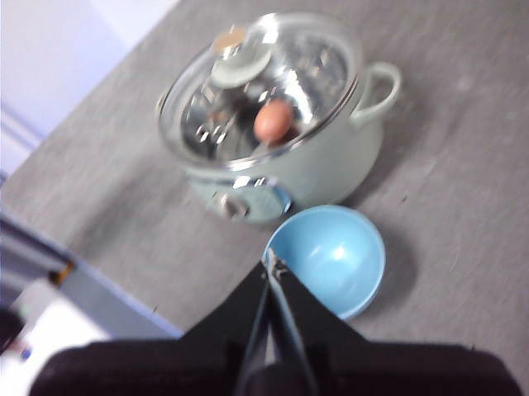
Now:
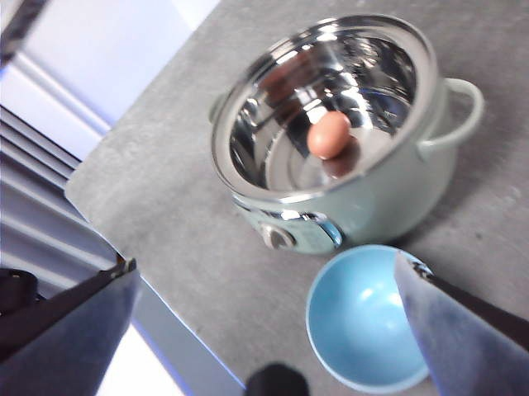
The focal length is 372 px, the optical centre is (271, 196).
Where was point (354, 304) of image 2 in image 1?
[303, 263]
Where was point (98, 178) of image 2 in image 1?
[36, 182]
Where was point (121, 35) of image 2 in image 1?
[56, 50]
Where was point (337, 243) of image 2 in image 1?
[286, 208]
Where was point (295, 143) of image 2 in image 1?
[242, 134]
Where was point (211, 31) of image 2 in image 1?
[153, 43]
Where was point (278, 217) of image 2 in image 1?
[232, 185]
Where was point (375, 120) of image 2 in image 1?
[314, 110]
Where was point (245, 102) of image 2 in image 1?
[197, 91]
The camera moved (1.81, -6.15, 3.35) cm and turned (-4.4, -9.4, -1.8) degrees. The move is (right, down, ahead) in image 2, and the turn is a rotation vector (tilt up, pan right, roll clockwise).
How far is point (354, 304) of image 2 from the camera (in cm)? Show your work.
Match in image 1: (303, 263)
Lens distortion: small
With the camera's turn undone = (303, 263) rotated by (4.4, 9.4, 1.8) degrees = (364, 237)
Shift in y = 237 − 304 = -67 px
Pixels from centre = 237 − 196 = 41 px
Depth = (focal length × move down − pixels from centre × move ahead) ÷ shift = (372 × (-6.15) − 41 × 3.35) ÷ (-67) = (-2287.8 − 137.35) ÷ (-67) = -2425.15 ÷ (-67) = 36.2 cm
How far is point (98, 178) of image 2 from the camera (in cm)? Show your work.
Match in image 1: (36, 182)
Lens distortion: small
With the camera's turn undone = (36, 182) rotated by (4.4, 9.4, 1.8) degrees = (114, 150)
Shift in y = 150 − 178 = -28 px
Pixels from centre = 150 − 196 = -46 px
Depth = (focal length × move down − pixels from centre × move ahead) ÷ shift = (372 × (-6.15) − (-46) × 3.35) ÷ (-28) = (-2287.8 − (-154.1)) ÷ (-28) = -2133.7 ÷ (-28) = 76.2 cm
